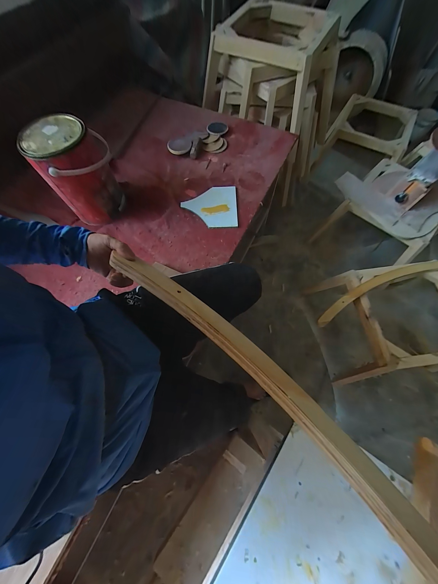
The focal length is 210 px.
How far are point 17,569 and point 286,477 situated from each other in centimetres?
56.1

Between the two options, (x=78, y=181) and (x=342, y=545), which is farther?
(x=78, y=181)

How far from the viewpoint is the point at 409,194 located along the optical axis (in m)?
1.110

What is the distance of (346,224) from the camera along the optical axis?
5.277ft

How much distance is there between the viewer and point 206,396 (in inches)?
21.80

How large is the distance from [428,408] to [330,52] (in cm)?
207.3

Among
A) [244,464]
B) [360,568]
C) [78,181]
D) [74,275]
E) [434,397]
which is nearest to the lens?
[360,568]

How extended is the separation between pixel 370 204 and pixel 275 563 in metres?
1.549

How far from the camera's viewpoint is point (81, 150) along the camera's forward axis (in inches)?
21.26

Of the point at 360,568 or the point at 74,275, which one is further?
the point at 74,275

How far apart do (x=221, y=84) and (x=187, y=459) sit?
1.931 metres

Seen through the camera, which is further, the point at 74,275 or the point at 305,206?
the point at 305,206

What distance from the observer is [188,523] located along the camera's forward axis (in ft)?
2.357

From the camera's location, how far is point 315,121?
4.306 ft

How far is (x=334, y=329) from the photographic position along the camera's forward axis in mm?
1263

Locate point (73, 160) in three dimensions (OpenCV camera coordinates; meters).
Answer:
(-0.364, -0.330, 0.528)

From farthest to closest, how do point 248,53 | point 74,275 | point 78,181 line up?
point 248,53, point 74,275, point 78,181

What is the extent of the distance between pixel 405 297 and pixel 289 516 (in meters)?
1.629

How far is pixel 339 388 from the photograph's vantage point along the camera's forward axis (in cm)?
112.6

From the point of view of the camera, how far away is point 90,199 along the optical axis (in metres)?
0.634

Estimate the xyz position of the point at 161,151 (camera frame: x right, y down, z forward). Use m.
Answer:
(-0.255, -0.624, 0.934)

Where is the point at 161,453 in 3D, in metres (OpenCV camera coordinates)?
(-0.111, 0.313, 0.409)

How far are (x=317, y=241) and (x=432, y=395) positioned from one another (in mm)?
1122
